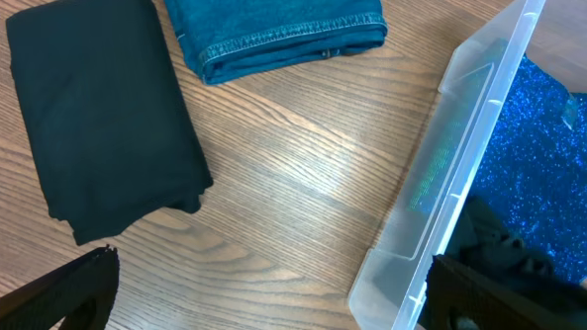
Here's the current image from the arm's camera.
Operator: Which side of the image centre has room free of the glittery blue cloth seen at (531, 178), left or right?
A. left
B. right
Robot: A
Operator: Which way should the gripper drift, right or left, to bump into the glittery blue cloth seen at (531, 178)?
A. right
B. left
Robot: A
